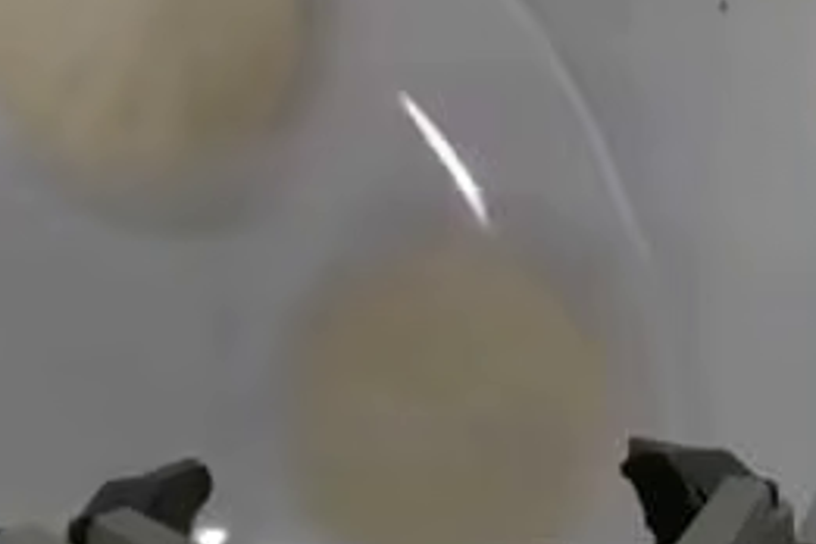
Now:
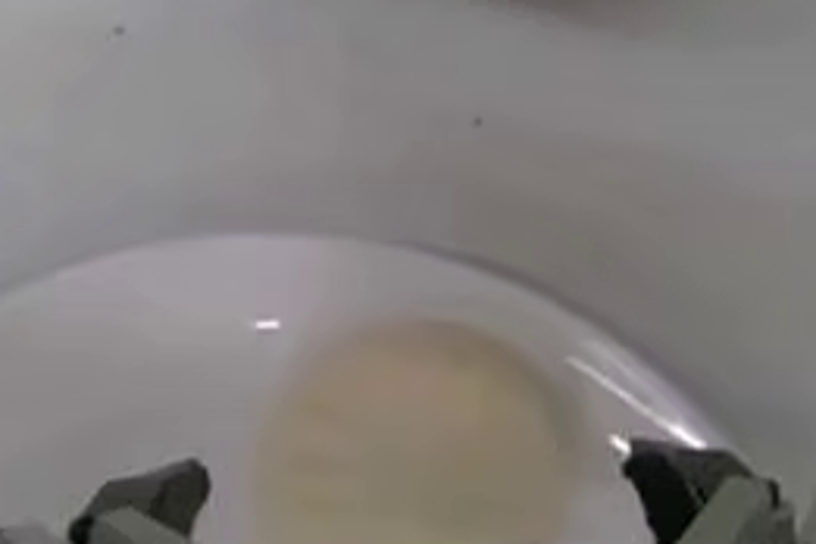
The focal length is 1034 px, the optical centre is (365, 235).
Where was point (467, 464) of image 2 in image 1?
[223, 9]
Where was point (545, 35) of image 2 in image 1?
out of view
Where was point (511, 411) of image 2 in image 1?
out of view
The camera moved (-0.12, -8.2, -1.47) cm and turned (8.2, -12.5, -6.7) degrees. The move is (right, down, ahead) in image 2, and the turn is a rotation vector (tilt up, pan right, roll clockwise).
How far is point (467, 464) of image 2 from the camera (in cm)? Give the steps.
Match in image 1: (223, 9)
Lens distortion: small
Without the rotation = (223, 9) rotated by (-8.2, 12.5, 6.7) degrees = (468, 160)
Disparity in y = 160 − 464 = -304 px
Pixels from centre = 160 − 235 = -75 px
Depth = (focal length × move down − pixels from centre × move ahead) / disparity = (1034 × (-8.2) − (-75) × (-1.47)) / (-304) = (-8478.8 − 110.25) / (-304) = -8589.05 / (-304) = 28.3 cm
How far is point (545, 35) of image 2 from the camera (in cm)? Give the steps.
Match in image 1: out of view, so can't triangulate
Depth ≈ 32.3 cm
